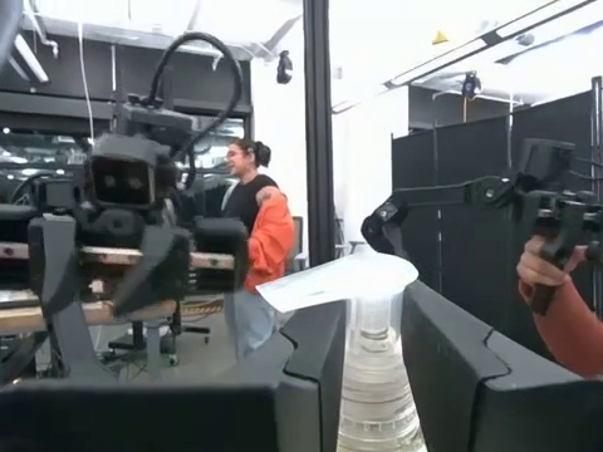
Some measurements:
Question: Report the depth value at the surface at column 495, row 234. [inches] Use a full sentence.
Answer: From the viewpoint of this photo, the surface at column 495, row 234 is 90.2 inches away.

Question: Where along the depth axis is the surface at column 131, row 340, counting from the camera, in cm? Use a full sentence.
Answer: The surface at column 131, row 340 lies at roughly 310.9 centimetres from the camera.

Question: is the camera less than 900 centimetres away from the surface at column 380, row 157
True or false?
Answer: true

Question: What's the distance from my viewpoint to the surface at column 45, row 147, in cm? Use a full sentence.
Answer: The distance between the lens and the surface at column 45, row 147 is 414.9 centimetres.

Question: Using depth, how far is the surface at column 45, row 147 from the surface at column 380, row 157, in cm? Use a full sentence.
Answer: The surface at column 45, row 147 and the surface at column 380, row 157 sit about 324.1 centimetres from each other.

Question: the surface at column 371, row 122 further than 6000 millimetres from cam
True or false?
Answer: false

